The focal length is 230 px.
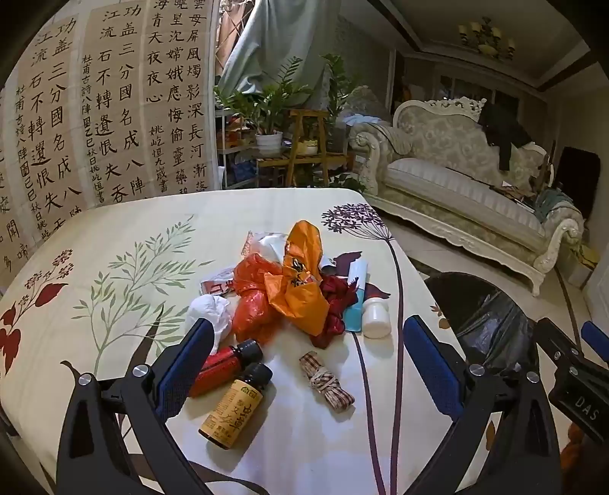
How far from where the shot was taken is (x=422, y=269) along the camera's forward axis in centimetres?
128.2

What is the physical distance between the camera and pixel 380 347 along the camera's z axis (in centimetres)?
19.1

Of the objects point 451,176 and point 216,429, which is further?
point 451,176

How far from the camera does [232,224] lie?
1.159 ft

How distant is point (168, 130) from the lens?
2.496 ft

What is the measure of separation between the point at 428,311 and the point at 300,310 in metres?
0.148

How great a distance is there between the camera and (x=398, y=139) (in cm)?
156.9

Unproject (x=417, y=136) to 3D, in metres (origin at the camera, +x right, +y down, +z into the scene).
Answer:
(0.993, -1.084, 1.743)

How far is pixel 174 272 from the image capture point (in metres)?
0.256

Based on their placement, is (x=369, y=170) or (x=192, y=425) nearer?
(x=192, y=425)

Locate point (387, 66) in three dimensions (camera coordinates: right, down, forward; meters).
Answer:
(1.598, -3.782, 3.296)

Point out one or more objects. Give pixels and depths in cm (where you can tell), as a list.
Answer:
- calligraphy sheets (114, 107)
- sofa (457, 179): 127.4 cm
- table (114, 236): 31.4 cm

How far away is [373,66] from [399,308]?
179.61 inches

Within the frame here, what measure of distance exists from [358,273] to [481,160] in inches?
79.88

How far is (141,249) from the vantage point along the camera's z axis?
28.9 cm

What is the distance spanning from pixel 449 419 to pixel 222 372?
0.608 ft

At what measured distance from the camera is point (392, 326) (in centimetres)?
20.9
